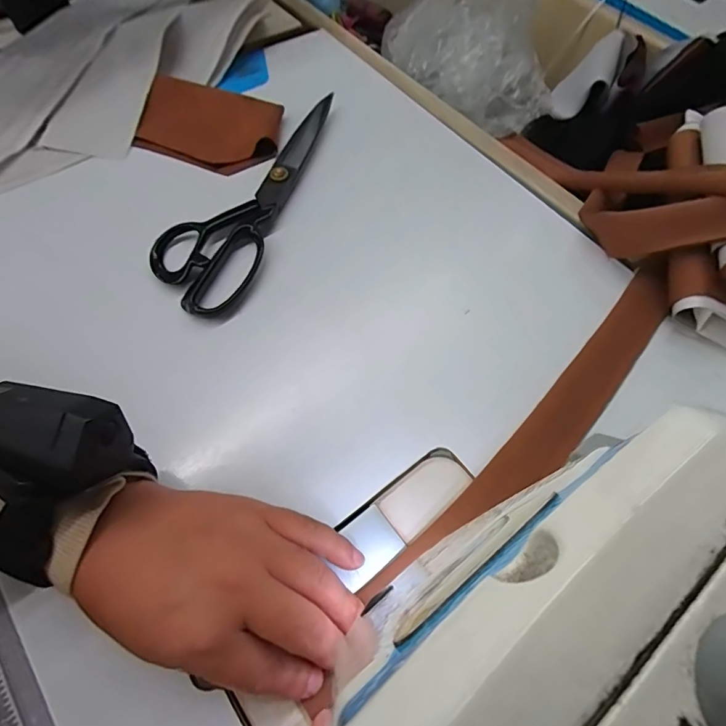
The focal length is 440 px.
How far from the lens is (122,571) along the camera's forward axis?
0.194 metres

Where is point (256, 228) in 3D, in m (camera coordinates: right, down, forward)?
(-0.087, -0.109, 0.358)

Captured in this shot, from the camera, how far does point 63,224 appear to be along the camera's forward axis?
1.368 feet

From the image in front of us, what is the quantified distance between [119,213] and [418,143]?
1.032 feet

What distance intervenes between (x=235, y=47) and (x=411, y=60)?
236 mm

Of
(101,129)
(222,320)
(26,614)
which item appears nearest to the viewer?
(26,614)

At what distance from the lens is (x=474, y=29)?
541mm

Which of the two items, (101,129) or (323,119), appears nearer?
(101,129)

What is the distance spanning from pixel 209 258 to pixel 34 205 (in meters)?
0.177

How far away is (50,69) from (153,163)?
13.1 cm

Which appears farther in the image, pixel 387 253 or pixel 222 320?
pixel 387 253

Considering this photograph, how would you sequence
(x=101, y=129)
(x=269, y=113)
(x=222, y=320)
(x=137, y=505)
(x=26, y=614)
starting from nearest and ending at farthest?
(x=137, y=505), (x=26, y=614), (x=222, y=320), (x=101, y=129), (x=269, y=113)

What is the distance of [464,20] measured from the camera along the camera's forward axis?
53.4 centimetres

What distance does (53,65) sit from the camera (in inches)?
16.16

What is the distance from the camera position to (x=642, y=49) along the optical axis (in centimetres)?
55.1

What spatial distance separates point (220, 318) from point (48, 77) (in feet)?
1.004

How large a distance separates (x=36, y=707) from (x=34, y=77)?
483 mm

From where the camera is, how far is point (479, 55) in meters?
0.537

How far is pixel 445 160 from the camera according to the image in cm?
46.5

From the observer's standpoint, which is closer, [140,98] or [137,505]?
[137,505]

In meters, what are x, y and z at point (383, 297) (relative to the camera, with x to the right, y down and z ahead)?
(0.024, -0.075, 0.503)

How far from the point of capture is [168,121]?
40.1cm

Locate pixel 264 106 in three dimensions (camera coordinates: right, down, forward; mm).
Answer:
(-95, -247, 424)
